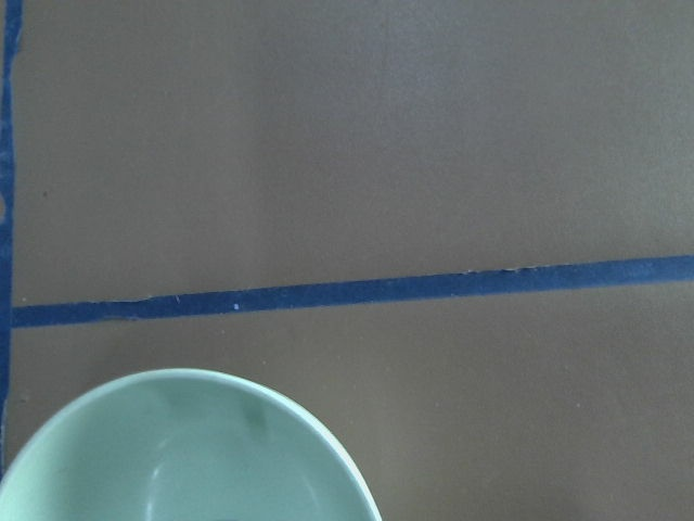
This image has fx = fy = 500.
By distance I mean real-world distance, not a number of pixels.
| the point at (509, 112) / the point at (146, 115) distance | 16.5 cm. |
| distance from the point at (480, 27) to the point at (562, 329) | 13.5 cm. |
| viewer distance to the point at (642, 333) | 19.9 cm. |
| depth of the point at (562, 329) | 20.2 cm. |
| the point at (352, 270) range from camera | 21.5 cm. |
